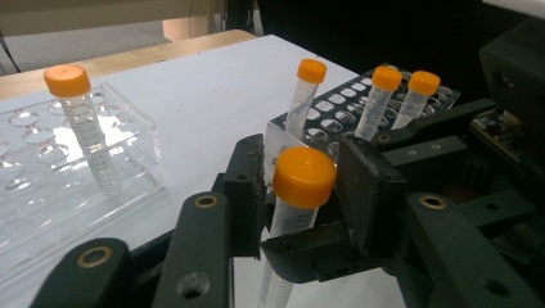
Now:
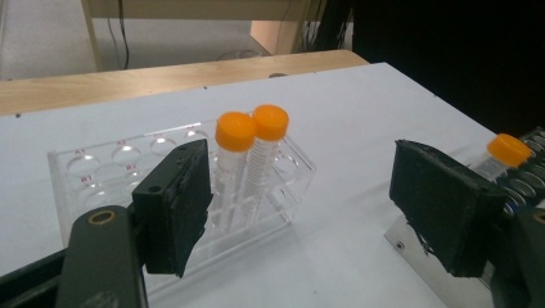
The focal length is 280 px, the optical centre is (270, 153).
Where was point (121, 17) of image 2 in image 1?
[1, 36]
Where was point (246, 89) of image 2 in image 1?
[122, 78]
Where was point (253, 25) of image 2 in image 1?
[165, 26]
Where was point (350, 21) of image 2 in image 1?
[255, 8]
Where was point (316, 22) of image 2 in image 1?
[225, 13]
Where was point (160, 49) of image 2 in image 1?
hidden
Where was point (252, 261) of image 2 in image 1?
[121, 228]
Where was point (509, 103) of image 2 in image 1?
[399, 57]
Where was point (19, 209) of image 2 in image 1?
out of view
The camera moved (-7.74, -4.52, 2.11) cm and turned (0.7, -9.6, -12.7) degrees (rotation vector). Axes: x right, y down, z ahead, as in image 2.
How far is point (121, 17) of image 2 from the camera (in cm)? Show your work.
Same point in image 1: (1, 36)
Lens distortion: small
Without the rotation = (1, 36) rotated by (-0.7, 9.6, 12.7) degrees = (106, 9)
Shift in x = 106 − 121 = -15 px
Pixels from centre = 106 − 270 = -164 px
Depth = (focal length × move right − pixels from centre × move ahead) / shift = (280 × (-7.74) − (-164) × 2.11) / (-15) = (-2167.2 − (-346.04)) / (-15) = -1821.16 / (-15) = 121.4 cm
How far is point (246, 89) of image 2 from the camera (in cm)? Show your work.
Same point in image 1: (122, 78)
Lens distortion: small
Without the rotation = (122, 78) rotated by (-0.7, 9.6, 12.7) degrees = (195, 63)
Shift in x = 195 − 246 = -51 px
Pixels from centre = 195 − 270 = -75 px
Depth = (focal length × move right − pixels from centre × move ahead) / shift = (280 × (-7.74) − (-75) × 2.11) / (-51) = (-2167.2 − (-158.25)) / (-51) = -2008.95 / (-51) = 39.4 cm
